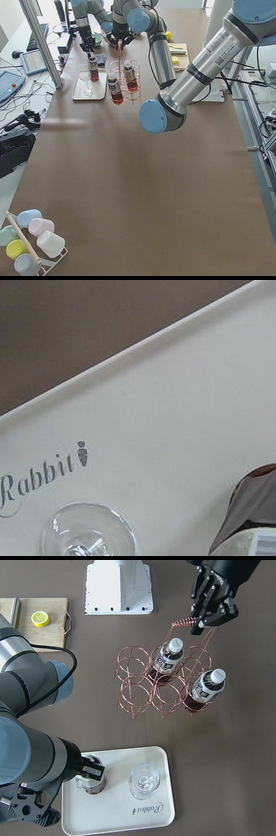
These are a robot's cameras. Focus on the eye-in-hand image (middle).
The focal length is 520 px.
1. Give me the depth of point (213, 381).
31.9 centimetres.
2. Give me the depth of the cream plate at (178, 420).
32.9 centimetres.
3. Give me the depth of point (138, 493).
34.3 centimetres.
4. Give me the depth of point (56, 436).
35.5 centimetres.
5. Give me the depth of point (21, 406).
35.5 centimetres.
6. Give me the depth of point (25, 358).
35.6 centimetres.
